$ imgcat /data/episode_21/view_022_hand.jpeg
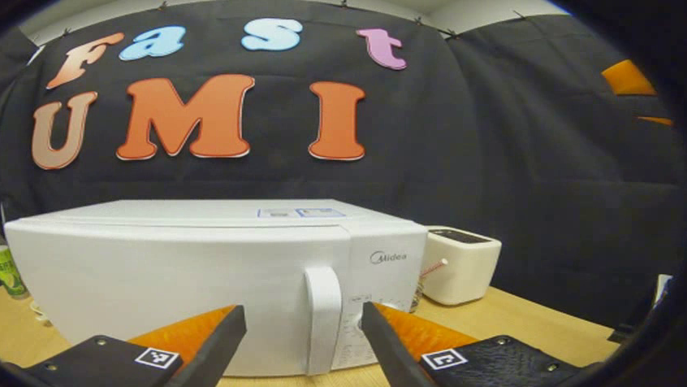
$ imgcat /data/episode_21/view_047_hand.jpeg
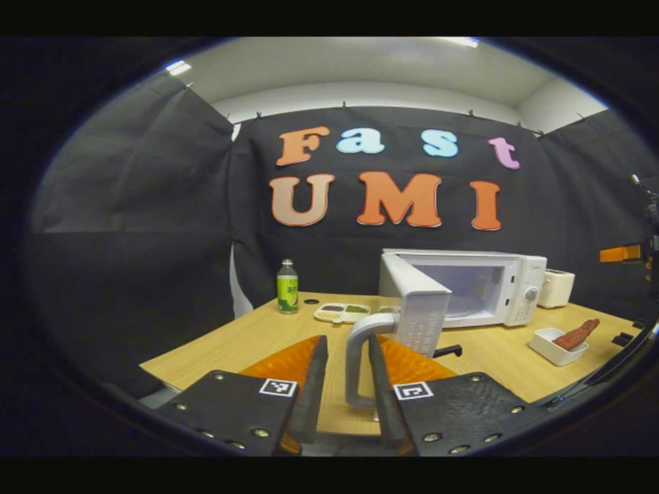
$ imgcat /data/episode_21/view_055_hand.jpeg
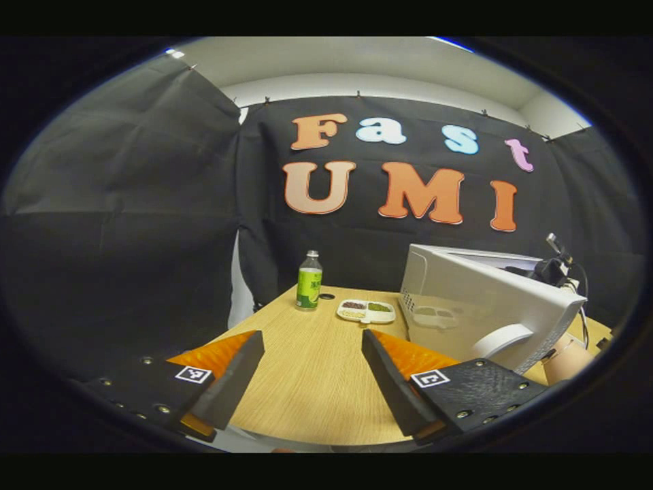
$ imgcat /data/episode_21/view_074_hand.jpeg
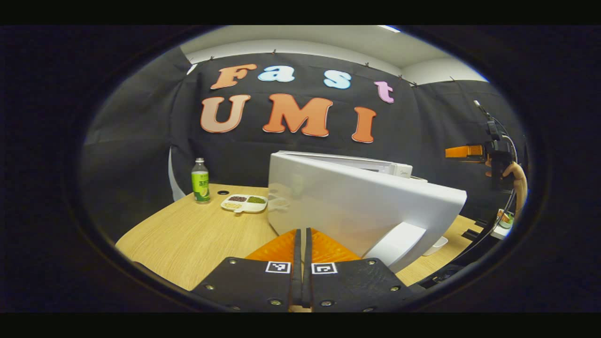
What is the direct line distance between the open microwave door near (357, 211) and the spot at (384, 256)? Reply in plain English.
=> About 6.3 centimetres apart.
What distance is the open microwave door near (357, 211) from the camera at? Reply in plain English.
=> Around 13.8 centimetres.
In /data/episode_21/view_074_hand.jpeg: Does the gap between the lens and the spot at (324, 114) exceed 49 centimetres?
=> yes
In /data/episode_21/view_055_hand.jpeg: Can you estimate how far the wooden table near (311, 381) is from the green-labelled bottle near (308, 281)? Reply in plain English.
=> Just about 29.8 centimetres.
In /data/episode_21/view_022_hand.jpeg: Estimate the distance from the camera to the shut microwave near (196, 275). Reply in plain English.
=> Approximately 15.7 centimetres.
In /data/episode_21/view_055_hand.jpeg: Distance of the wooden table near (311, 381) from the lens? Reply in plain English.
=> Its depth is about 27.1 centimetres.
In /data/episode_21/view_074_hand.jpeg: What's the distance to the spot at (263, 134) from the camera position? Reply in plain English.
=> Maybe 79.9 centimetres.
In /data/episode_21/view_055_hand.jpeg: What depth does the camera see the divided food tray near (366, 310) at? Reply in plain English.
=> About 59.0 centimetres.
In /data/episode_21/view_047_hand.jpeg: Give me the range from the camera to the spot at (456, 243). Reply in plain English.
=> About 86.4 centimetres.
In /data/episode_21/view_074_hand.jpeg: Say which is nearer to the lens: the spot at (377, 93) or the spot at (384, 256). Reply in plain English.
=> The closer one is the spot at (384, 256).
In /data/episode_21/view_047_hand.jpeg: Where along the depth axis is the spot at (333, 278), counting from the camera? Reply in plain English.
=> Roughly 98.8 centimetres.
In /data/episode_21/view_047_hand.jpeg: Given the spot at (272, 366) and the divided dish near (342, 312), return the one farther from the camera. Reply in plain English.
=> The divided dish near (342, 312) is deeper.
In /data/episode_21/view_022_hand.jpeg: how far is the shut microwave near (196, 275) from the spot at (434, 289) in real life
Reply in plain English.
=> Around 43.6 centimetres, point to point.
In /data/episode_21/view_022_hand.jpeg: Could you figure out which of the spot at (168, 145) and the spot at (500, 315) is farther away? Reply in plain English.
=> The spot at (168, 145) is the more distant one.
